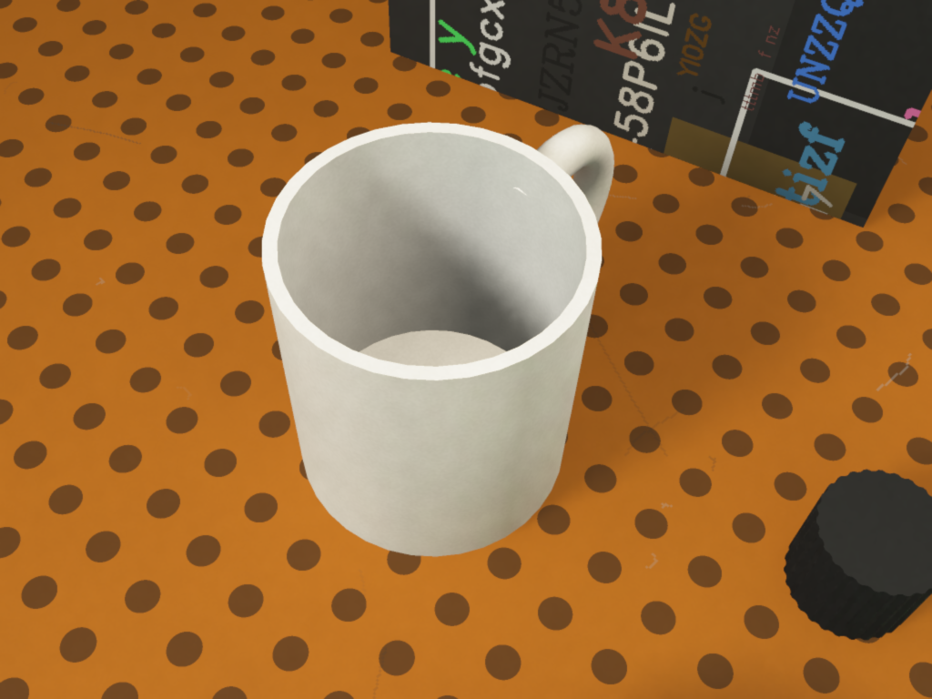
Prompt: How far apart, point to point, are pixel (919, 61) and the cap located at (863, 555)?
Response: 13.0 cm

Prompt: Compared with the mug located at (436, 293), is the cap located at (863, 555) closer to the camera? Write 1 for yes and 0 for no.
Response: 1

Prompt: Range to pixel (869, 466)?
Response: 27.1 cm

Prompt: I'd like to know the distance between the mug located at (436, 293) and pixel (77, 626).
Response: 11.8 cm

